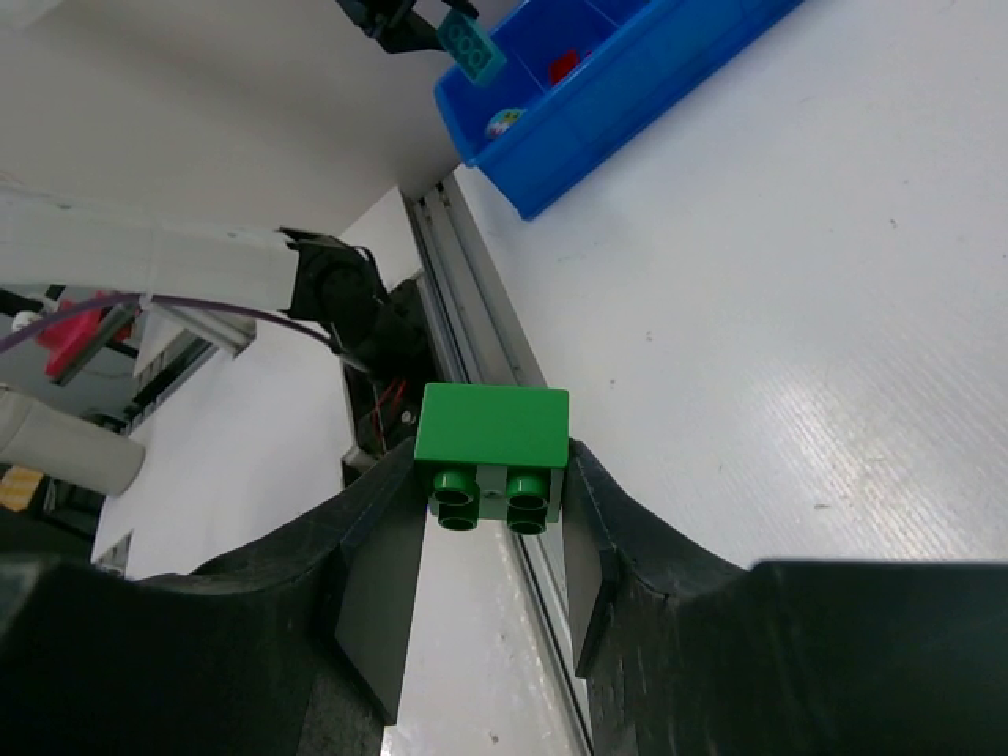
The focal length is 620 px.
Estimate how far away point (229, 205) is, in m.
0.738
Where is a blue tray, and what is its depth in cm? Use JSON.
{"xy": [646, 54], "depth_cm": 49.8}
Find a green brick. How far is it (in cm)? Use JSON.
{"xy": [492, 441], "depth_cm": 12.8}
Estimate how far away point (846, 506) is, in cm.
30.5
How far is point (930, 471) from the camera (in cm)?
29.1
